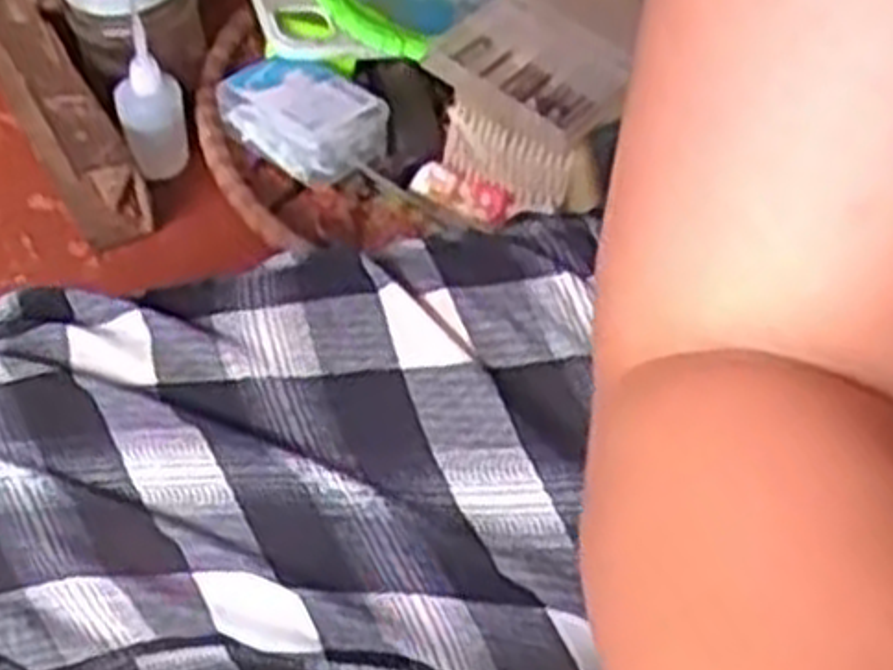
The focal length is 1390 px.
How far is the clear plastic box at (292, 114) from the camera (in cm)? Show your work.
Opposite edges: (228, 74), (384, 164)
Real size ≈ 9.8 cm
Apparent size = √((384 − 228)² + (164 − 74)²) = 180 px
Distance = focal length × real size / apparent size = 1390 × 9.8 / 180 = 75.7 cm
